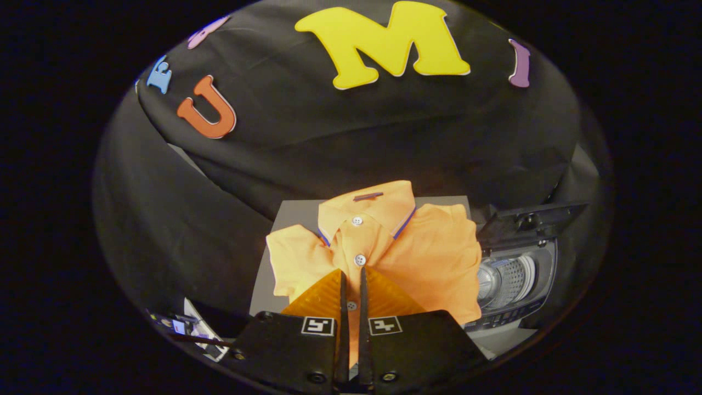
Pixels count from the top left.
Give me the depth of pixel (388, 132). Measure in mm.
About 533 mm
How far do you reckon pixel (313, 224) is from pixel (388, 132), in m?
About 0.412 m
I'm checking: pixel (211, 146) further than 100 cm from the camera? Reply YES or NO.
NO
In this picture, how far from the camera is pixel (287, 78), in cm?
About 34.6 cm
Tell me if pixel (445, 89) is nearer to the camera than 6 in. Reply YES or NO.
NO
